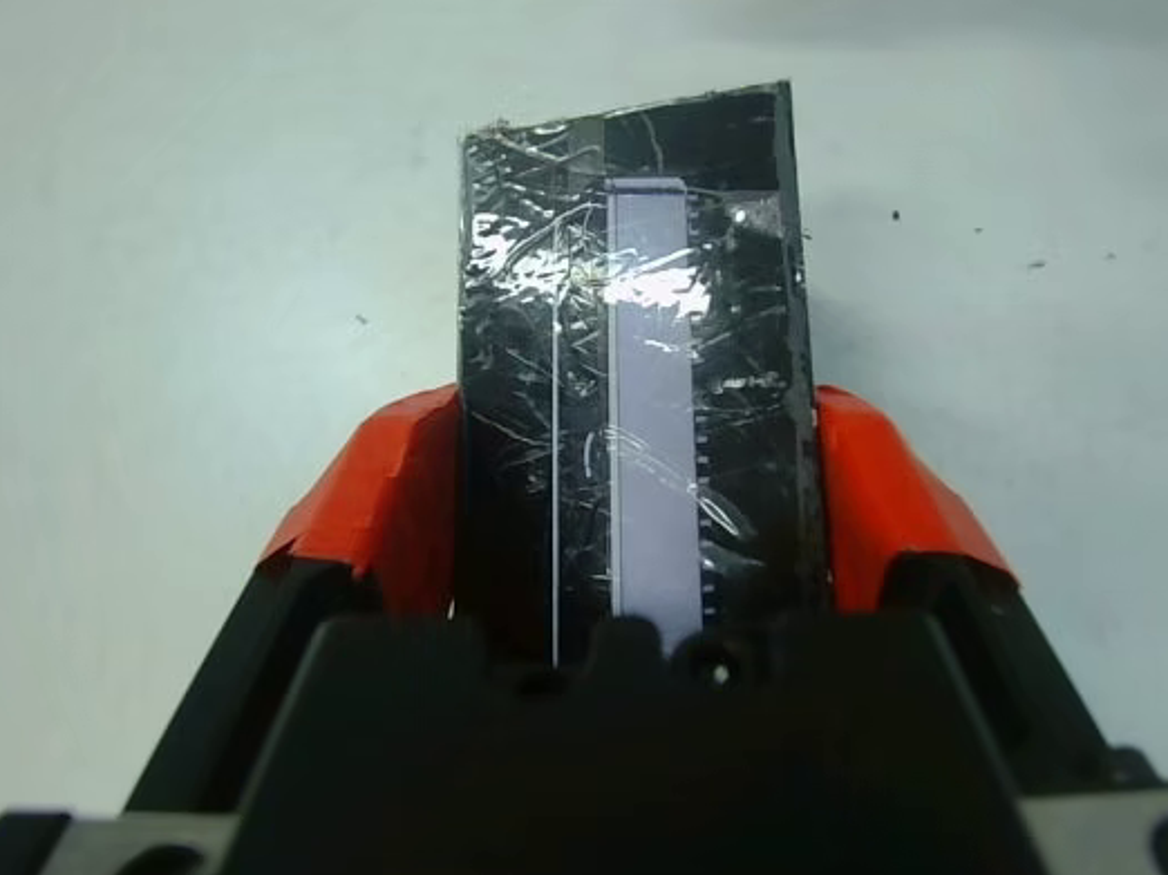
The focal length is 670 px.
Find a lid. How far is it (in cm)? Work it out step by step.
Pixel: (625, 332)
Endpoints: (462, 390), (808, 362)
Size in the image = sqrt((808 - 462)^2 + (390 - 362)^2) = 347 px
Physical size ≈ 5.7 cm
Distance from the camera = focal length * physical size / size in the image = 670 * 5.7 / 347 = 11.0 cm
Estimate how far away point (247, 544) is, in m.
0.157
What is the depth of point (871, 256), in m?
0.164
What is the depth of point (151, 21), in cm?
20.5
